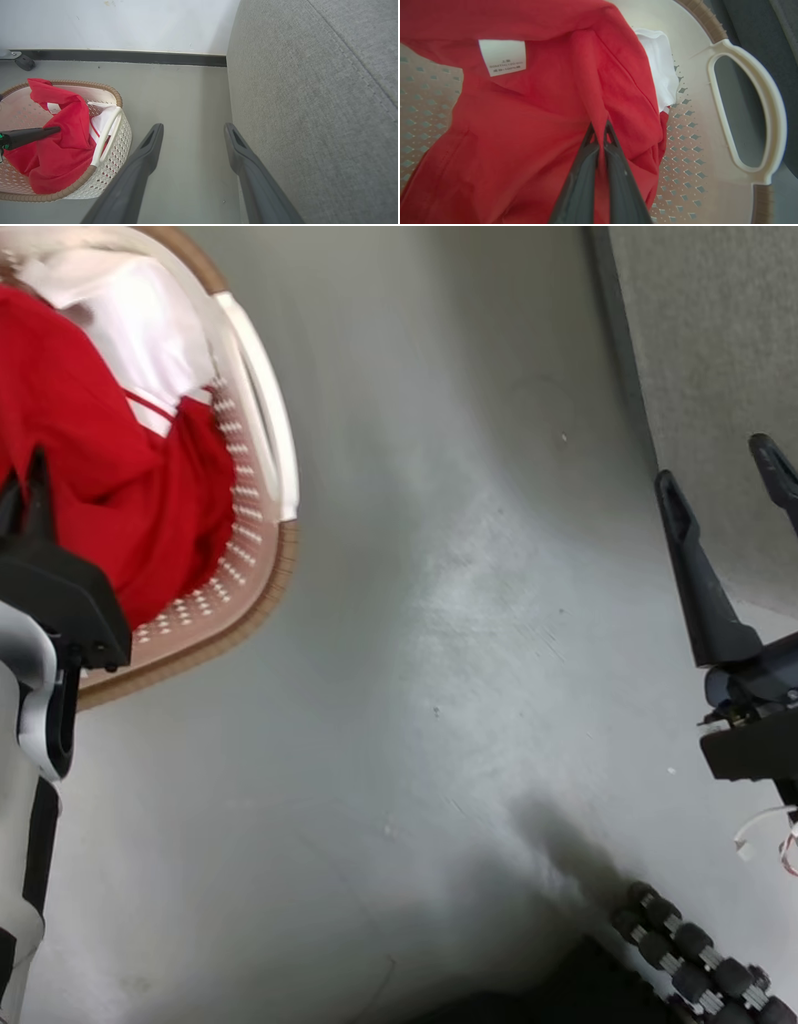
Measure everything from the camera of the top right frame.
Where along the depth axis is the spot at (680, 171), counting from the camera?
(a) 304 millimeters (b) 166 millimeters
b

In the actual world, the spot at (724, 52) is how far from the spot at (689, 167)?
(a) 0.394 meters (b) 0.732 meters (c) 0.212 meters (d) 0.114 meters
d

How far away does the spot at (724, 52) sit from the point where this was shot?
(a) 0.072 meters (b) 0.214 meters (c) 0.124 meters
c

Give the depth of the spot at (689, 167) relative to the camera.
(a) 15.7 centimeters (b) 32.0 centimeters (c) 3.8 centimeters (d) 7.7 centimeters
a

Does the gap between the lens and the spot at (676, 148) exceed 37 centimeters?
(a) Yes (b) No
b

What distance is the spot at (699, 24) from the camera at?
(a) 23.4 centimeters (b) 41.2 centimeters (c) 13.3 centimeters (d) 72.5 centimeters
c

